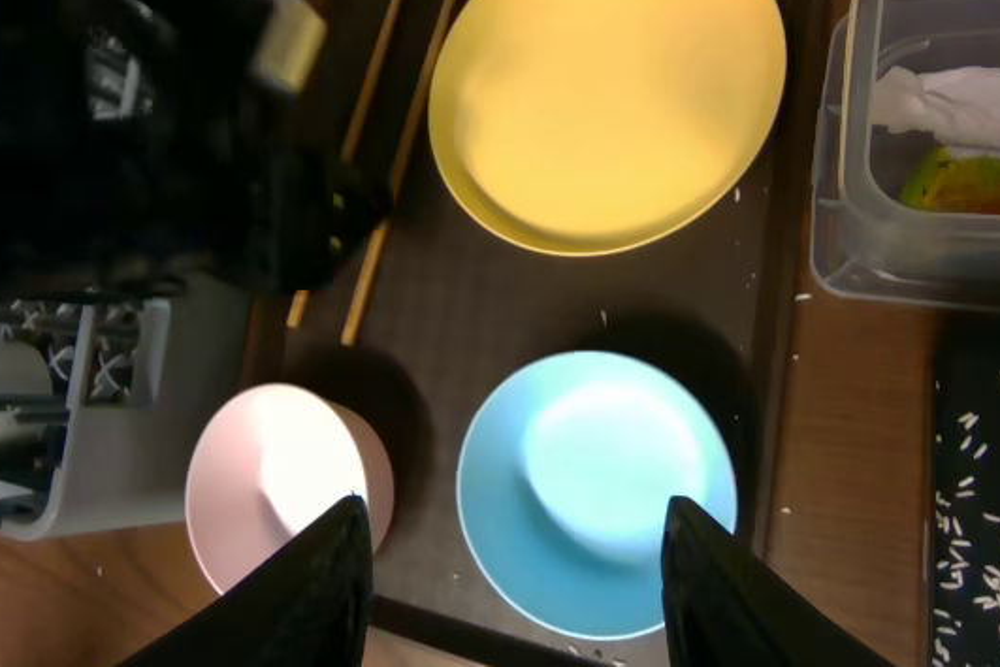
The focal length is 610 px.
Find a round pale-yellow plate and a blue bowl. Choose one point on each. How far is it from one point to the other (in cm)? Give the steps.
Round pale-yellow plate: at (609, 85), depth ≈ 32.7 cm
Blue bowl: at (592, 441), depth ≈ 30.7 cm
Offset across the image ≈ 18.7 cm
Depth offset = 32.7 - 30.7 = 2.0 cm
Total distance = √(offset across the image² + depth offset²) = √(18.7² + 2.0²) = 18.8 cm
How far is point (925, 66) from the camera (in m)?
0.276
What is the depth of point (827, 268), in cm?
28.2
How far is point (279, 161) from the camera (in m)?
0.258
